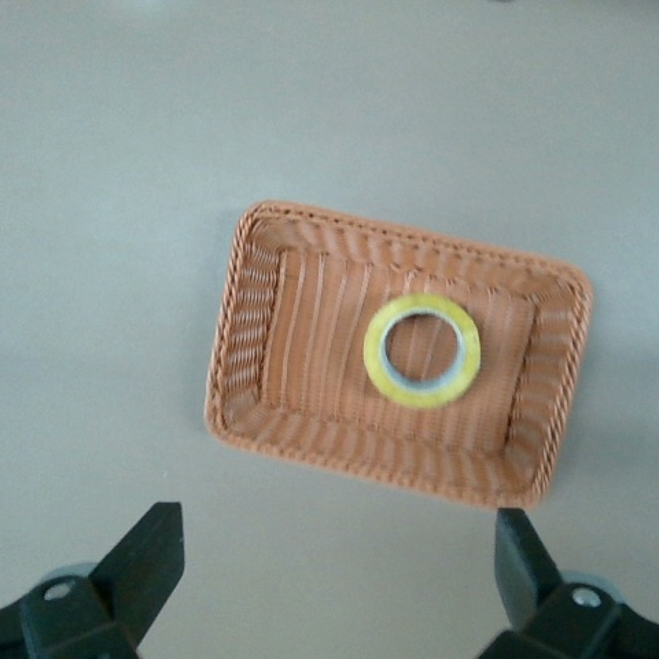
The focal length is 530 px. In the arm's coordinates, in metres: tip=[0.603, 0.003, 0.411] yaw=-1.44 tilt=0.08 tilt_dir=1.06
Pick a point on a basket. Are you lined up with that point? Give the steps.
Basket: at (249, 345)
Spot straight below the gripper: (386, 381)
Error right in the picture ≈ -0.142 m
Error up in the picture ≈ 0.038 m
Picture right, in the arm's axes = (cos(yaw), sin(yaw)) = (cos(-1.44), sin(-1.44)) = (0.130, -0.991)
Picture up, in the arm's axes = (-sin(yaw), cos(yaw)) = (0.991, 0.130)
Move = error right × picture right + error up × picture up = -0.142 × (0.130, -0.991) + 0.038 × (0.991, 0.130) = (0.019, 0.146) m
New position = tip + move = (0.603, 0.003) + (0.019, 0.146) = (0.622, 0.149) m
Length of the move = √(0.019² + 0.146²) = 0.147 m
Lined up (within 0.02 m)? 0.147 ≥ 0.02, so no
